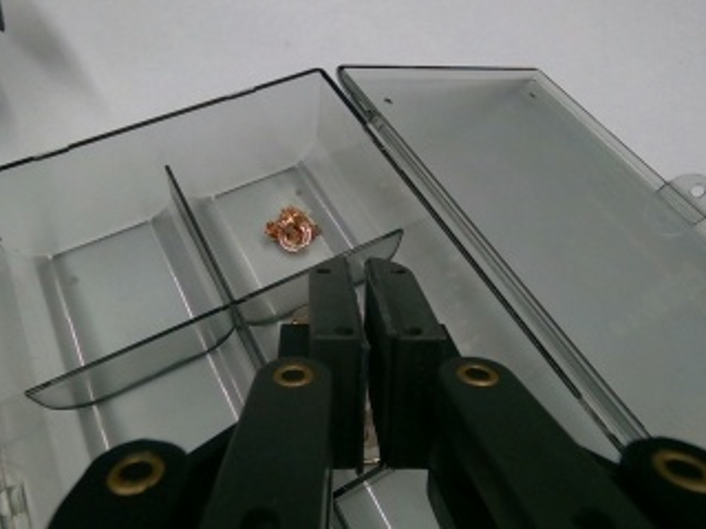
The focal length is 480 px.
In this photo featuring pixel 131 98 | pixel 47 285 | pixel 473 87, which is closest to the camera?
pixel 47 285

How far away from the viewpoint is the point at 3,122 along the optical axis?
19.6cm

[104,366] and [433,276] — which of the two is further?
[433,276]

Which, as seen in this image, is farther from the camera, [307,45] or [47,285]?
[307,45]

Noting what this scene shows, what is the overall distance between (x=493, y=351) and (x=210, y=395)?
0.306ft

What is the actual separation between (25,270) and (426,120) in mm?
176

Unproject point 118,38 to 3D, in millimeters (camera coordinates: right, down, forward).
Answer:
(-118, -114, 231)

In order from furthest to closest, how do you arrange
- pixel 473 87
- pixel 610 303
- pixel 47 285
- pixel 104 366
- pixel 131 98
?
pixel 473 87 → pixel 131 98 → pixel 610 303 → pixel 47 285 → pixel 104 366

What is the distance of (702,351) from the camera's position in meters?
0.177

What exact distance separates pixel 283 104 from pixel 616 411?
147 mm

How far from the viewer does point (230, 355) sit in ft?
0.502

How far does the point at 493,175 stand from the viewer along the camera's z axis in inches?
8.25

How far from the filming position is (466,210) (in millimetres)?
198

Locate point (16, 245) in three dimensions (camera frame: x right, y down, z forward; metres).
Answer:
(-0.113, -0.006, 0.153)

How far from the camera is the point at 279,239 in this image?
174 mm

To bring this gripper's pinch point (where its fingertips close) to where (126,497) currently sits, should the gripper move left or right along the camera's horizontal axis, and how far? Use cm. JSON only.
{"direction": "left", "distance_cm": 2.4}

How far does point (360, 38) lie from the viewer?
250 millimetres

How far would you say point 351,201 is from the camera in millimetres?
186

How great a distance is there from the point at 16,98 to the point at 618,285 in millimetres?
264

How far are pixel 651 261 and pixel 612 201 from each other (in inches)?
1.17

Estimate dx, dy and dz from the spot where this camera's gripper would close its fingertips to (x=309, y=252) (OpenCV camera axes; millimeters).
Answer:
(-16, -11, 65)

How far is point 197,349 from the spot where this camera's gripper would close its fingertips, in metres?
0.064

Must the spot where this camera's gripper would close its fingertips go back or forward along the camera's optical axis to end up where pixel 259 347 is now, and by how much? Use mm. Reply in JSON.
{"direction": "forward", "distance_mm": 42}

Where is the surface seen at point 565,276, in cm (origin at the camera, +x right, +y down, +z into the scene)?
(7.9, 0.5, 18.6)

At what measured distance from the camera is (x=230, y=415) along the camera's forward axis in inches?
5.69

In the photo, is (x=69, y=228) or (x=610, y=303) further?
(x=610, y=303)

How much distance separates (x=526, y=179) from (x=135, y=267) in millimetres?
161
